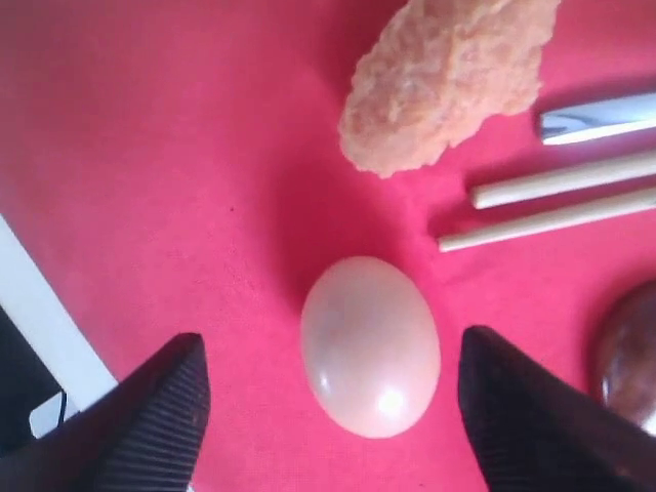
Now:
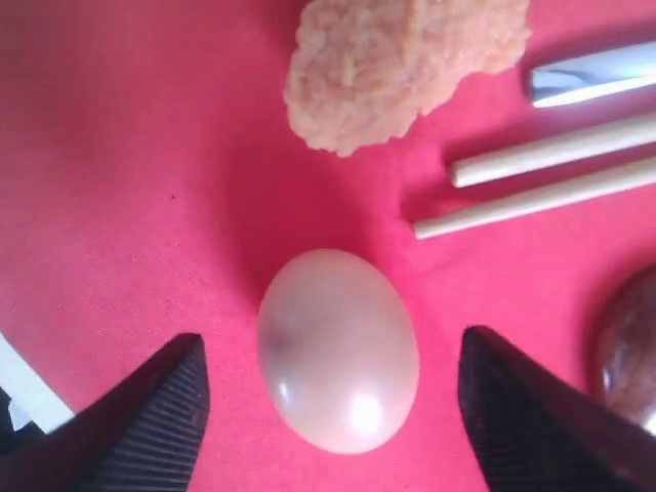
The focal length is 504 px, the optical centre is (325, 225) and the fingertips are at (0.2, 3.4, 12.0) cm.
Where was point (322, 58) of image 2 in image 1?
[372, 99]
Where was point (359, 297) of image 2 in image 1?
[391, 297]
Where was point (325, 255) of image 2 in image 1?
[361, 262]
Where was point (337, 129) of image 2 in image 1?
[381, 156]
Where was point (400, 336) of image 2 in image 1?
[423, 337]
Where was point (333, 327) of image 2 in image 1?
[368, 323]
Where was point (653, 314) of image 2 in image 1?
[647, 326]
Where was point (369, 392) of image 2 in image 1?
[395, 384]
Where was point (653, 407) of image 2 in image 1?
[647, 409]
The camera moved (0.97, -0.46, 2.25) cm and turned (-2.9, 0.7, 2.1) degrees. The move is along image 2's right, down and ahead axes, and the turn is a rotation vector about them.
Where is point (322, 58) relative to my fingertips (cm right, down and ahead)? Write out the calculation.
In image 1: (372, 99)
Lens distortion: small
With the camera's turn undone = (372, 99) rotated by (2.9, -0.7, -2.1) degrees = (361, 70)
Shift in x = 361 − 322 = 39 px
Pixels from centre = 361 − 325 = 36 px
Depth = (focal length × move right − pixels from centre × move ahead) / shift = (504 × 0.97 − 36 × 2.25) / 39 = (488.88 − 81) / 39 = 407.88 / 39 = 10.5 cm
Right of the camera = (x − centre x) × depth / focal length = (322 − 325) × 10.5 / 504 = -0.1 cm
Down from the camera = (y − centre y) × depth / focal length = (58 − 225) × 10.5 / 504 = -3.5 cm
Offset = (right, down, depth) − fingertips = (-0.1, -3.5, 10.5) − (0.2, 3.4, 12.0) = (-0.3, -6.9, -1.5) cm
Between the fingers? no
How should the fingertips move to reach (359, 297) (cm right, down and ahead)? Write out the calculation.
In image 1: (391, 297)
Lens distortion: small
With the camera's turn undone = (391, 297) rotated by (2.9, -0.7, -2.1) degrees = (386, 269)
Shift in y = 269 − 297 = -28 px
Pixels from centre = 269 − 225 = 44 px
Depth = (focal length × move down − pixels from centre × move ahead) / shift = (504 × (-0.46) − 44 × 2.25) / (-28) = (-231.84 − 99) / (-28) = -330.84 / (-28) = 11.8 cm
Right of the camera = (x − centre x) × depth / focal length = (359 − 325) × 11.8 / 504 = 0.8 cm
Down from the camera = (y − centre y) × depth / focal length = (297 − 225) × 11.8 / 504 = 1.7 cm
Offset = (right, down, depth) − fingertips = (0.8, 1.7, 11.8) − (0.2, 3.4, 12.0) = (0.6, -1.7, -0.2) cm
Between the fingers? maybe
